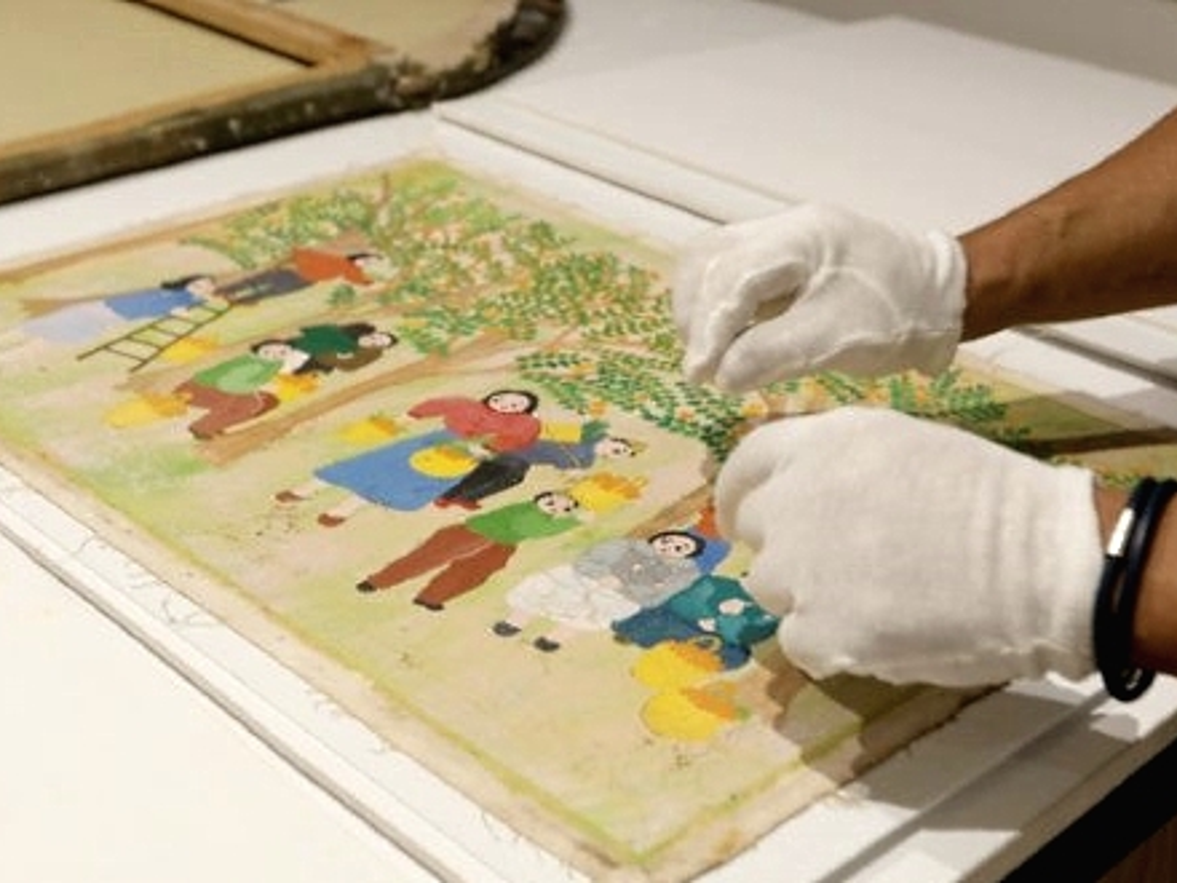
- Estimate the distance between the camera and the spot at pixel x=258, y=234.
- 1.286 m
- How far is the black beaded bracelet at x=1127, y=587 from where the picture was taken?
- 0.888 m
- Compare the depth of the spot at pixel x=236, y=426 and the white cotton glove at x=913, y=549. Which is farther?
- The spot at pixel x=236, y=426
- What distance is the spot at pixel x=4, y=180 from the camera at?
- 1.334 m
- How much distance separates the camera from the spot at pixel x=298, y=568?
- 0.993 m
